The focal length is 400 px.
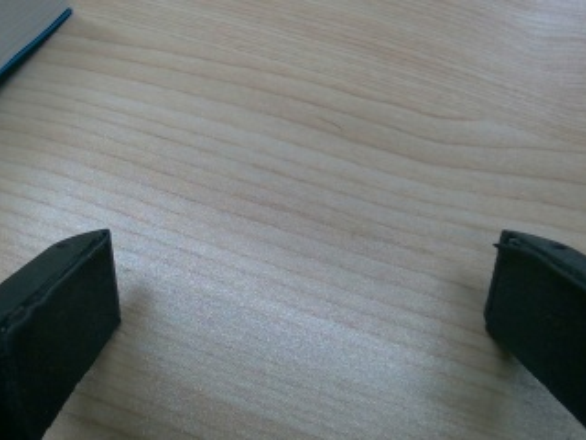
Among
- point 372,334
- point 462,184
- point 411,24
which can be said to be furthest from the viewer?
point 411,24

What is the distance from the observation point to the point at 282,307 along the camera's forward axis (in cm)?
9.8

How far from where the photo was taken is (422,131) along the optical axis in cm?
12.6

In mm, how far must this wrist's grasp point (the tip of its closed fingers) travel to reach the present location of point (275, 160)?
25

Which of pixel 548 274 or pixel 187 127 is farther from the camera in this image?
pixel 187 127

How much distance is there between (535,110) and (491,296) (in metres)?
0.079

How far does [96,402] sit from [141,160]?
0.215 feet

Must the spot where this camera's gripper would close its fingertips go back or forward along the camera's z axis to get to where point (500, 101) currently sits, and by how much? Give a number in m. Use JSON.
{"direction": "forward", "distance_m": 0.020}

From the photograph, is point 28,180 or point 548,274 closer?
point 548,274

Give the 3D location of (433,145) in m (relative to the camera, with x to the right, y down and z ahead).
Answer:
(0.042, -0.022, 0.123)

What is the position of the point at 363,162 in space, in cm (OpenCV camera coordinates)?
(2.1, -1.7, 11.9)

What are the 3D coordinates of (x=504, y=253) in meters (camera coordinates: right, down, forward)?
(0.041, 0.007, 0.079)

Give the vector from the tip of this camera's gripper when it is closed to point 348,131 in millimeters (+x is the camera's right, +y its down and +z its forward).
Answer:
(16, -34, 12)

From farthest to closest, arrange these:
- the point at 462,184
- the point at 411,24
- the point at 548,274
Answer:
the point at 411,24 → the point at 462,184 → the point at 548,274

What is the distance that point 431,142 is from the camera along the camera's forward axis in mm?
124

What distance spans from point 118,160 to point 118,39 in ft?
0.175

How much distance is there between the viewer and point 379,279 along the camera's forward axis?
103 mm

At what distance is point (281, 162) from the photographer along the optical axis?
0.118 meters

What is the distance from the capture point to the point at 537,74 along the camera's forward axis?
140mm

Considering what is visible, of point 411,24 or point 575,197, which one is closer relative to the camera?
point 575,197

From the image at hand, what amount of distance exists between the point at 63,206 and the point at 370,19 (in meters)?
0.124

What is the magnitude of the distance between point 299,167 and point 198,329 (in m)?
0.053

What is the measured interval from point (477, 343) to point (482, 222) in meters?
0.033

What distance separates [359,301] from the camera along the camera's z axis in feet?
0.329

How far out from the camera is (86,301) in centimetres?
7.0

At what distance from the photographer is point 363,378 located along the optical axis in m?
0.092

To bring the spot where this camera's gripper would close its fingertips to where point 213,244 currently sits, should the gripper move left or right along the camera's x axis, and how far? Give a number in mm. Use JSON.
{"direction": "left", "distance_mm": 22}
